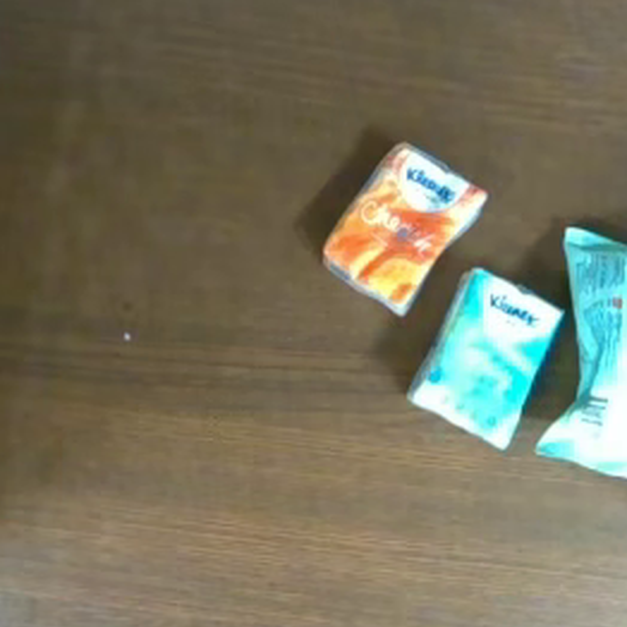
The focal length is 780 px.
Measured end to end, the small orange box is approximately 8 centimeters.
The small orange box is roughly 5 centimeters across.
